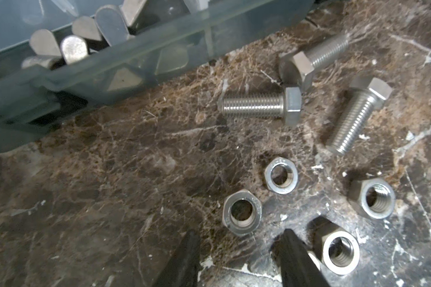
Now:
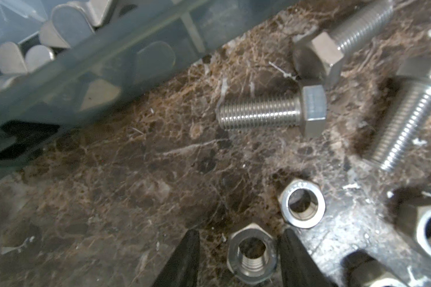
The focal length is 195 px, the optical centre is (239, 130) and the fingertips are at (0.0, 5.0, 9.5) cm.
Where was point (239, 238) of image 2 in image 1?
[233, 199]
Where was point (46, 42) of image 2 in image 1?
[79, 33]
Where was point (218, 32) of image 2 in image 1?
[223, 43]
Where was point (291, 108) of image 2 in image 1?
[277, 103]
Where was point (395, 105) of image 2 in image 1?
[348, 108]
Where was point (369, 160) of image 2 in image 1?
[330, 147]
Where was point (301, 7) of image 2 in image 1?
[286, 33]
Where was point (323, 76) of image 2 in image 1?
[299, 82]
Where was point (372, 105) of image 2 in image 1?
[333, 108]
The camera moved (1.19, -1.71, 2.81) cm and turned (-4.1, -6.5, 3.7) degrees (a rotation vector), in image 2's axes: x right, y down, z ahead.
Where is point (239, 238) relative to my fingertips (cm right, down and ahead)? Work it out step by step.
In image 1: (233, 199)
Lens distortion: small
Without the rotation = (233, 199) rotated by (4.1, 6.5, -3.7) degrees = (259, 183)
Shift in y = 183 − 238 = -55 px
Pixels from centre = 183 − 130 = 53 px
Depth = (focal length × move down − pixels from centre × move ahead) ÷ shift = (195 × (-1.71) − 53 × 2.81) ÷ (-55) = (-333.45 − 148.93) ÷ (-55) = -482.38 ÷ (-55) = 8.8 cm
Right of the camera ≈ 0.0 cm
Down from the camera ≈ 4.6 cm
Offset = (right, down, depth) − fingertips = (0.0, 4.6, 8.8) − (0.0, 5.0, 9.5) = (0.0, -0.4, -0.7) cm
Between the fingers? yes
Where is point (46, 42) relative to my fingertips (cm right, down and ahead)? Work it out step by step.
In image 1: (79, 33)
Lens distortion: small
Without the rotation = (79, 33) rotated by (4.1, 6.5, -3.7) degrees = (102, 33)
Shift in x = 102 − 46 = 56 px
Pixels from centre = 102 − 239 = -137 px
Depth = (focal length × move right − pixels from centre × move ahead) ÷ shift = (195 × 1.19 − (-137) × 2.81) ÷ 56 = (232.05 − (-384.97)) ÷ 56 = 617.02 ÷ 56 = 11.0 cm
Right of the camera ≈ -10.9 cm
Down from the camera ≈ -4.7 cm
Offset = (right, down, depth) − fingertips = (-10.9, -4.7, 11.0) − (0.0, 5.0, 9.5) = (-10.9, -9.7, 1.5) cm
Between the fingers? no
